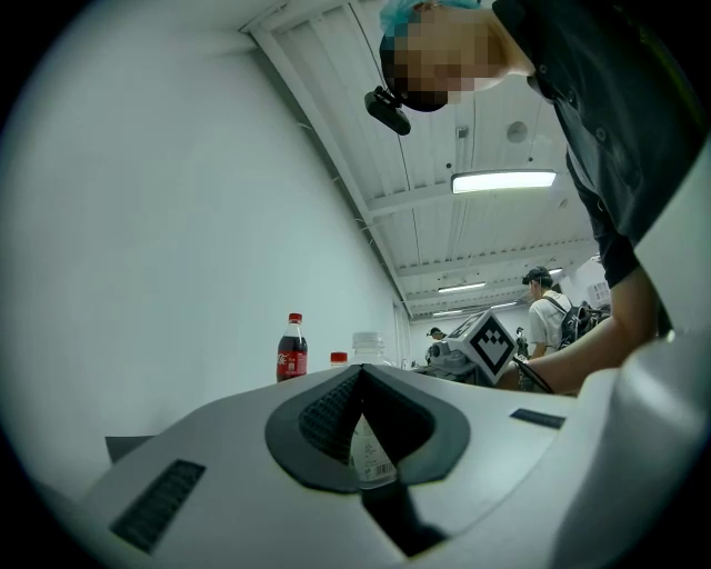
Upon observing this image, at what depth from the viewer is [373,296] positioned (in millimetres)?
2232

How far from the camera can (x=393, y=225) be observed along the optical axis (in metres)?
2.294

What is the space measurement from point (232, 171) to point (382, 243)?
79.86 inches

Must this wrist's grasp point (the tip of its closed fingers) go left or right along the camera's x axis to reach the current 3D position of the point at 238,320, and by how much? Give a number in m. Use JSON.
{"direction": "left", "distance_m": 0.423}

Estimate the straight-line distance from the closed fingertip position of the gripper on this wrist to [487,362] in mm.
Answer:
141

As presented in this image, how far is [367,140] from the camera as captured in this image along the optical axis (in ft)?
4.112

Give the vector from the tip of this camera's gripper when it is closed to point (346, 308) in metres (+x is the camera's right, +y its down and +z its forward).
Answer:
(-0.117, 0.158, 1.231)

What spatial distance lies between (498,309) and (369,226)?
17.469 ft

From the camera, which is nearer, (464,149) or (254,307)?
(254,307)

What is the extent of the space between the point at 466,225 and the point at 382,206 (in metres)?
1.393

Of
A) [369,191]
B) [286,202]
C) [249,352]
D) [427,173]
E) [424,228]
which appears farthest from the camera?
[424,228]

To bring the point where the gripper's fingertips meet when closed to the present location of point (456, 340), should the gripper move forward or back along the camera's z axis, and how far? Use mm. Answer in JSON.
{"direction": "forward", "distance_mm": 69}

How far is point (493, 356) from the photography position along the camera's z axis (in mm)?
149

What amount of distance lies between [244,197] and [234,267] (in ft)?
0.995

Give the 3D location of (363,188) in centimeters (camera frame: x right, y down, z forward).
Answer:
(4.9, -107.2, 175.1)

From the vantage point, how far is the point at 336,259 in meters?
1.316

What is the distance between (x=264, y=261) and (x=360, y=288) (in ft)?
3.948

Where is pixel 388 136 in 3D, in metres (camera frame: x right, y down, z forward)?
(0.259, -1.321, 1.208)

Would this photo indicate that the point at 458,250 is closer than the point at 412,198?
No

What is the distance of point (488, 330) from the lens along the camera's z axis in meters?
0.162

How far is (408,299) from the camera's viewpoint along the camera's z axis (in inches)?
173.17

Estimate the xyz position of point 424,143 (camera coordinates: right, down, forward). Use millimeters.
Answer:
(614, -1305, 1243)

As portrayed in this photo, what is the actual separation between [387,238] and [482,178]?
160.8 centimetres

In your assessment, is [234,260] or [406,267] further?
[406,267]

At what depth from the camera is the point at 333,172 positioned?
1.463 m

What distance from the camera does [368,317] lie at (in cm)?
185.6

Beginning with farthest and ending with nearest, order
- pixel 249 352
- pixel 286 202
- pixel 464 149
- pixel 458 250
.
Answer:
1. pixel 458 250
2. pixel 464 149
3. pixel 286 202
4. pixel 249 352
